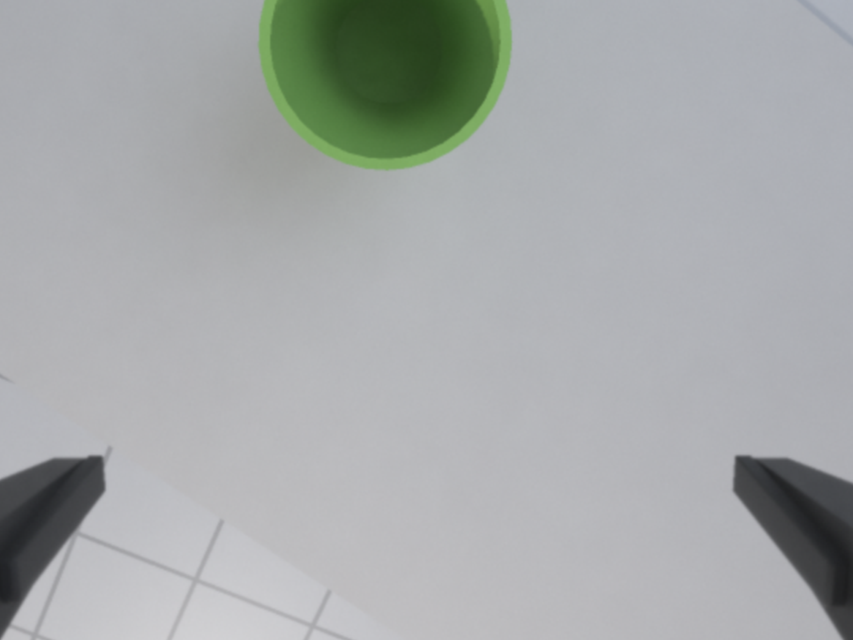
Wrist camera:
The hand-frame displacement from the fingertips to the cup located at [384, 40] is 1.1 cm left, 7.0 cm up and 20.5 cm forward.
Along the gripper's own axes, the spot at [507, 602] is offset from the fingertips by 4.2 cm right, 17.0 cm down and 21.8 cm forward.
